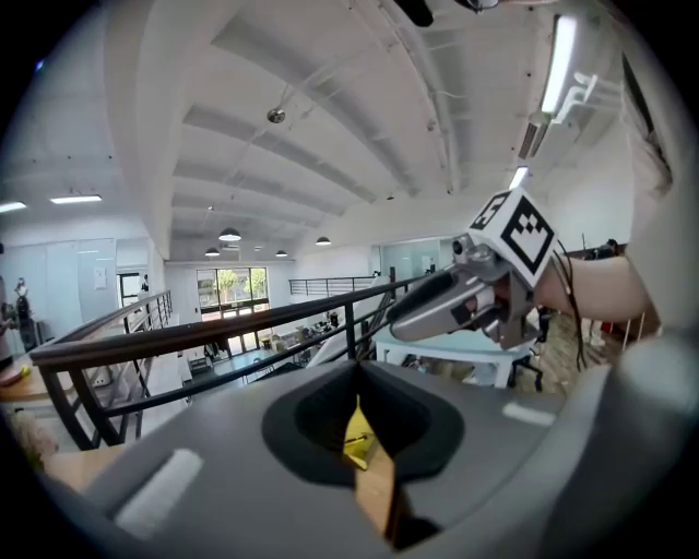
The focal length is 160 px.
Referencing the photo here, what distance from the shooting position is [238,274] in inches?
259.08

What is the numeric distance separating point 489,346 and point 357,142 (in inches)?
149.97

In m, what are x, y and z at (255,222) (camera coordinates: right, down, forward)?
(-3.769, -2.190, 5.612)

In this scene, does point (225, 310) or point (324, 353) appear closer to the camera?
point (324, 353)

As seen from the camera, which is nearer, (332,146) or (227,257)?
(332,146)

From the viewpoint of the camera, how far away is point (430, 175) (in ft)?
12.481

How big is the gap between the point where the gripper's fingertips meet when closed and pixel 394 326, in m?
0.069

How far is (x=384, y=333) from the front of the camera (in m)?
1.067

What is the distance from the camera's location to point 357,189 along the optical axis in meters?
4.712

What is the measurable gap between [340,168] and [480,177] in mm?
3729

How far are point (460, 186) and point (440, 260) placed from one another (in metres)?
2.731

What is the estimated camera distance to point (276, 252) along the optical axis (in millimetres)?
6765

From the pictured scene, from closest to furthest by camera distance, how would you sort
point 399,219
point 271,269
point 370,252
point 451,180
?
point 451,180 < point 399,219 < point 370,252 < point 271,269

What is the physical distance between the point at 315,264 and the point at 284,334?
4398 millimetres

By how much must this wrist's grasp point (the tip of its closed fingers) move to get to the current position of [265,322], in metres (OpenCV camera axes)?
(-0.385, 0.137, 0.543)

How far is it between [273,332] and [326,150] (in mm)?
8506

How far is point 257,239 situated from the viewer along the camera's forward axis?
620.4 cm

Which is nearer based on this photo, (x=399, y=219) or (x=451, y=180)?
(x=451, y=180)

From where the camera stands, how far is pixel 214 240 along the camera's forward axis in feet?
17.406

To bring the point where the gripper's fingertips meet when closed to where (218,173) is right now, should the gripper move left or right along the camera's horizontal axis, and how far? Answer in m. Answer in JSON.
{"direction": "left", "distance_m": 3.135}

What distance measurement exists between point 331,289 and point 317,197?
11.664 feet

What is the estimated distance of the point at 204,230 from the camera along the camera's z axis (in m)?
4.776

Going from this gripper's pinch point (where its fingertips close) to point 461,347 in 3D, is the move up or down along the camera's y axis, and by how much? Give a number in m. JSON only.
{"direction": "down", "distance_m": 0.311}

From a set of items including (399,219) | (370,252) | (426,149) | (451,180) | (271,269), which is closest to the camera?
(426,149)

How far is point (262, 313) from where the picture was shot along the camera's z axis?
2.161 feet

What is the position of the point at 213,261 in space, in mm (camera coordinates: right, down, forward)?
(-5493, -688, 5336)

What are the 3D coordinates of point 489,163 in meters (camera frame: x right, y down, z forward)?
(3.158, -2.679, 2.662)
